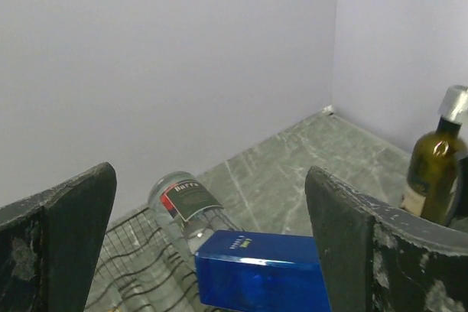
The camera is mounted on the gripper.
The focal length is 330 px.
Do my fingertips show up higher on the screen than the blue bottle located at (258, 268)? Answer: Yes.
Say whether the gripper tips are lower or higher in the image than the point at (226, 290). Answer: In the image, the gripper tips appear higher than the point at (226, 290).
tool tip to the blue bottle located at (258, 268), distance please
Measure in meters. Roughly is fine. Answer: The distance from the fingertips to the blue bottle located at (258, 268) is 0.19 metres.
